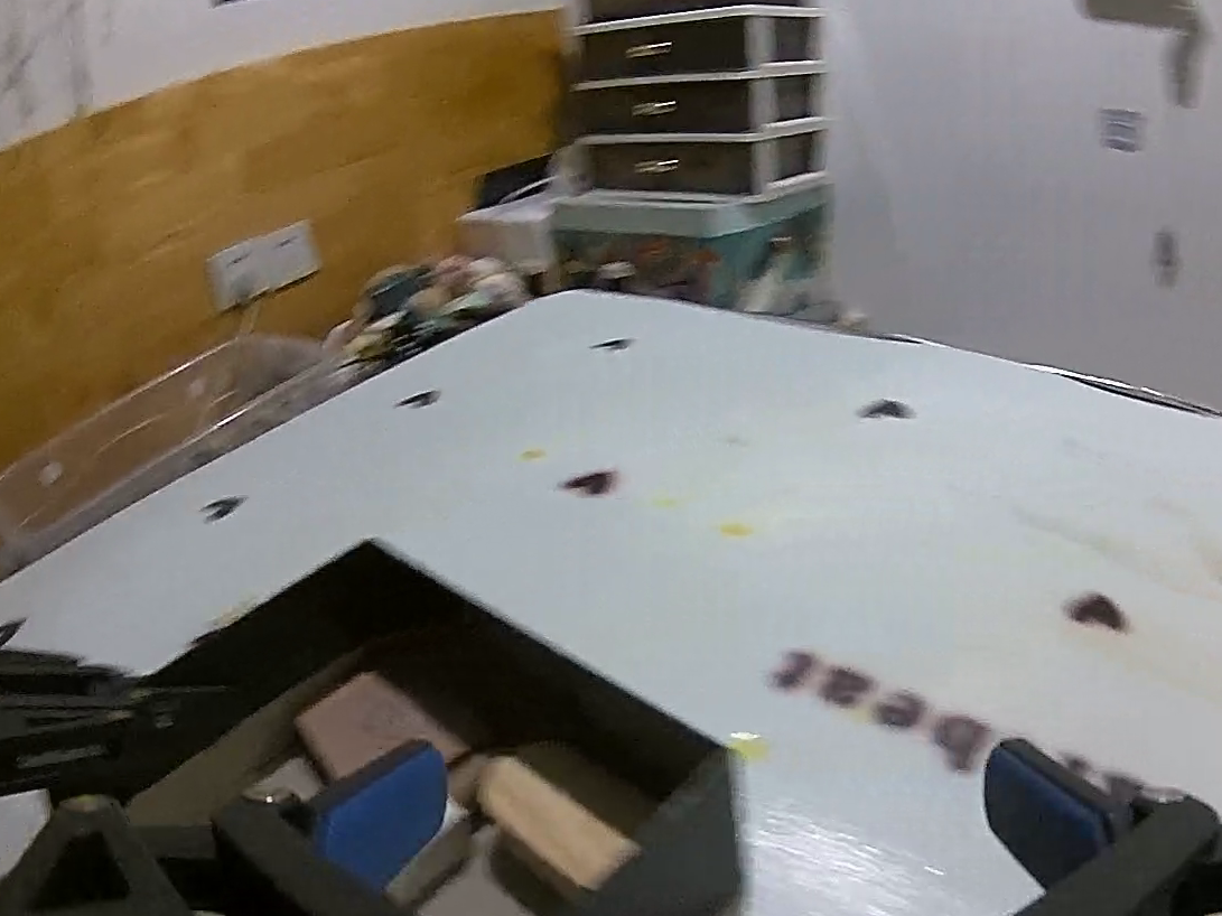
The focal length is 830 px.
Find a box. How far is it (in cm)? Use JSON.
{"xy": [701, 251], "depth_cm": 109.0}
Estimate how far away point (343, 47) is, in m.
1.024
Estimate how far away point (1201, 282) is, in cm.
96.3
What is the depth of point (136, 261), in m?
0.881
